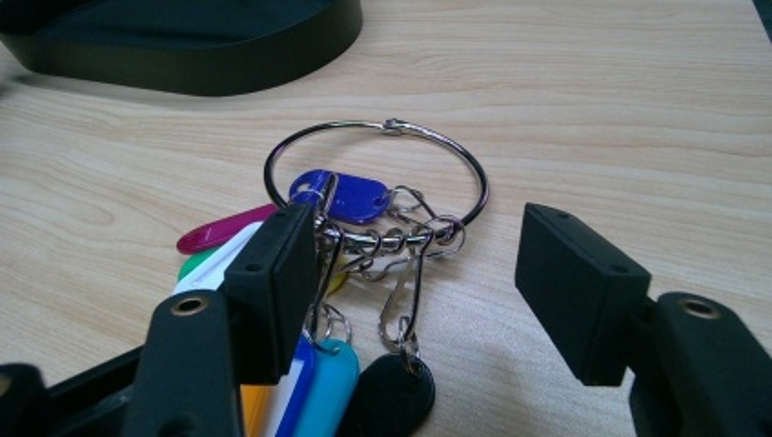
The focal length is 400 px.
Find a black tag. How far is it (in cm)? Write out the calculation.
Location: (392, 399)
Opposite edges: (355, 388), (426, 416)
Span in the image = sqrt((426 - 355)^2 + (416 - 388)^2) = 76 px
Real span ≈ 2.1 cm
Depth = focal length * real span / span in the image = 400 * 2.1 / 76 = 11.1 cm
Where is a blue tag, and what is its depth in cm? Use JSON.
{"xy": [361, 201], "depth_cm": 15.7}
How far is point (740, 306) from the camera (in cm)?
12.0
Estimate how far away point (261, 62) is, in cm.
22.1
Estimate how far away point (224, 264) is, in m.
0.135
